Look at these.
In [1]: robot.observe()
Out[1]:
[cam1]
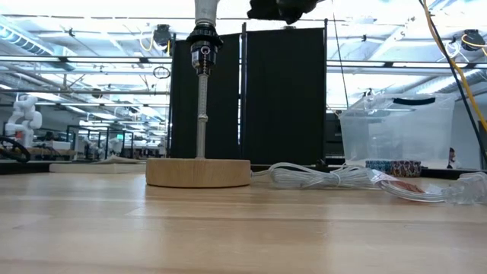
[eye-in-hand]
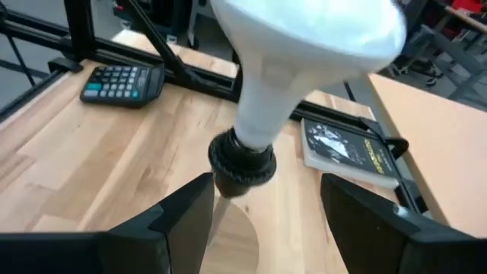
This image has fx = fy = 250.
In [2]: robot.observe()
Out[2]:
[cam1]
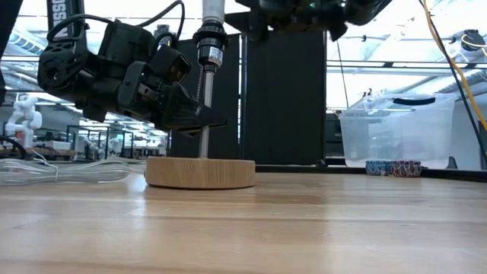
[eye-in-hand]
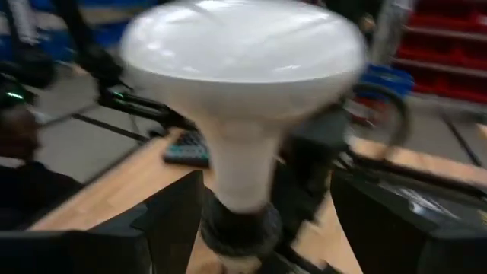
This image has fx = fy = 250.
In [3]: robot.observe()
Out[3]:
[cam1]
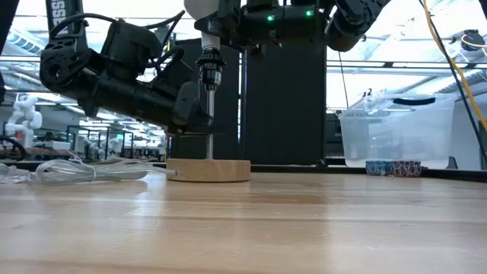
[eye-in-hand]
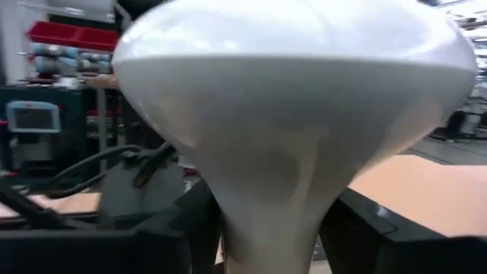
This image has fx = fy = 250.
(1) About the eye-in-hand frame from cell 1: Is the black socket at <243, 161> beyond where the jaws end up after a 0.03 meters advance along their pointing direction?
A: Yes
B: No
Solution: A
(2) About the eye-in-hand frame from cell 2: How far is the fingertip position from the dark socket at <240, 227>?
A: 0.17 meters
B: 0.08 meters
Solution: B
